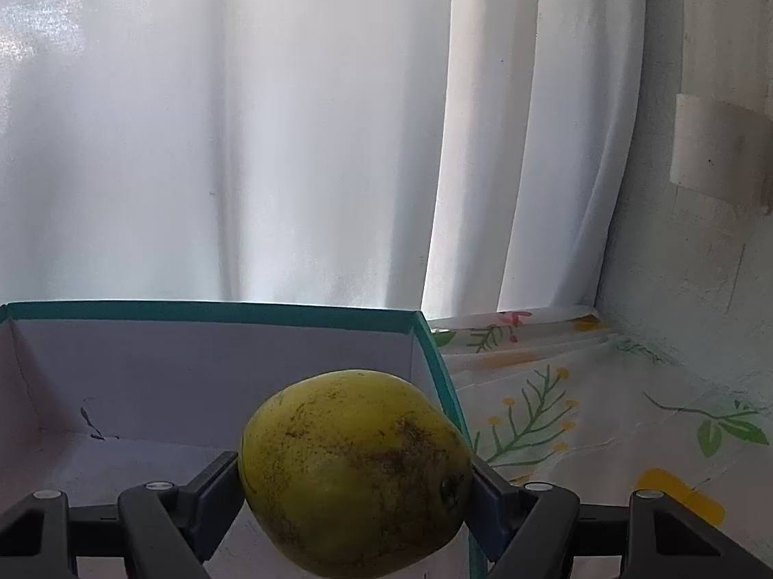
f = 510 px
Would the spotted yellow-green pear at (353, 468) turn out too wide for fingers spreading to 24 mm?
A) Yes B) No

A

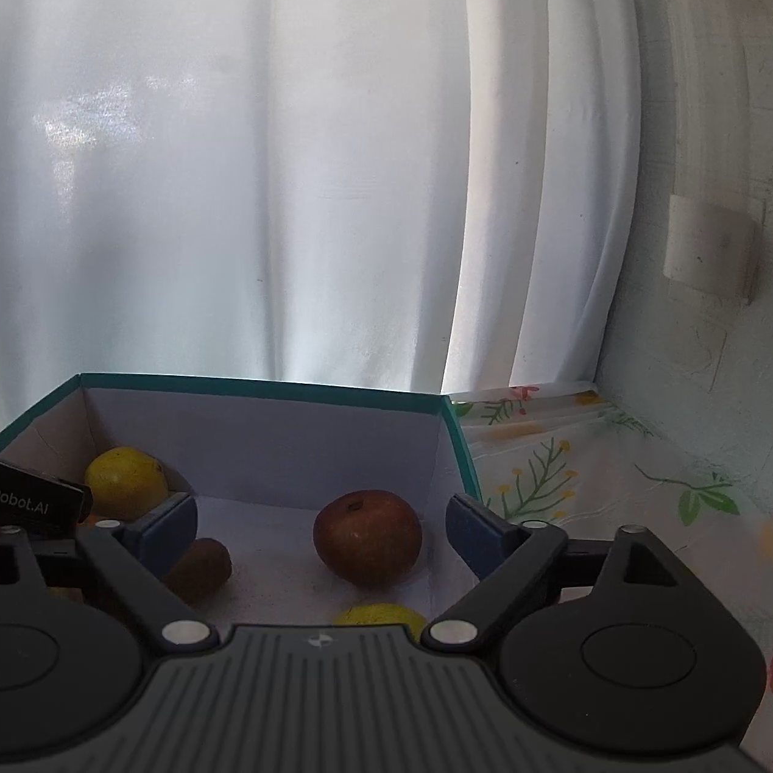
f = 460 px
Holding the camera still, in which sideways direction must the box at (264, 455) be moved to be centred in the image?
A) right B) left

A

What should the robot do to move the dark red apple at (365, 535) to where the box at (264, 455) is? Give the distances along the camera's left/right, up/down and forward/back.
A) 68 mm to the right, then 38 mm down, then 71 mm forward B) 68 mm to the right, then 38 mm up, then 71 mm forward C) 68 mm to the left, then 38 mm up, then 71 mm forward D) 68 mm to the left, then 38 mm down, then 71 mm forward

C

